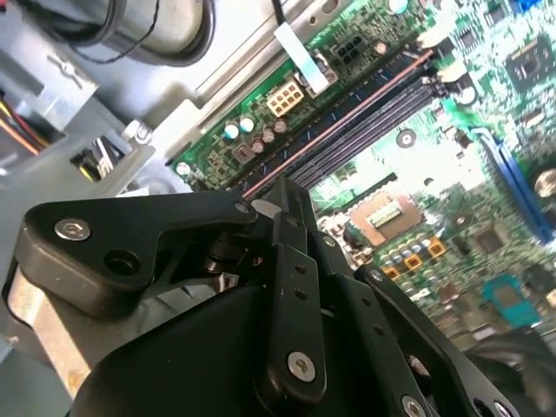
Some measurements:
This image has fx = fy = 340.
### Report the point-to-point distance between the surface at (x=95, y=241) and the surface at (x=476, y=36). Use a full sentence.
From the surface at (x=95, y=241) to the surface at (x=476, y=36) it is 202 millimetres.

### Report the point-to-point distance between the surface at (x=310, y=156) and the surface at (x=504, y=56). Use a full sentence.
From the surface at (x=310, y=156) to the surface at (x=504, y=56) it is 116 millimetres.

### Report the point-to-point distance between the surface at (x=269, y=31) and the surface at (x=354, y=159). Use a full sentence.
From the surface at (x=269, y=31) to the surface at (x=354, y=159) it is 89 millimetres.

